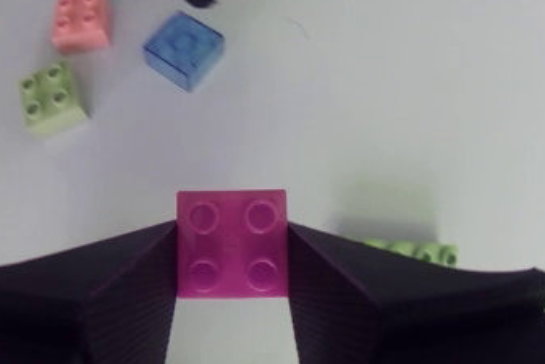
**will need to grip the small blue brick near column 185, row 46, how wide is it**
approximately 3.5 cm

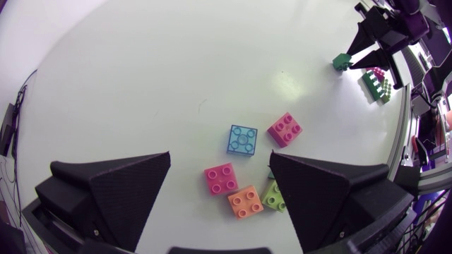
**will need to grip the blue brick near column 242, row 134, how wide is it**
approximately 3.1 cm

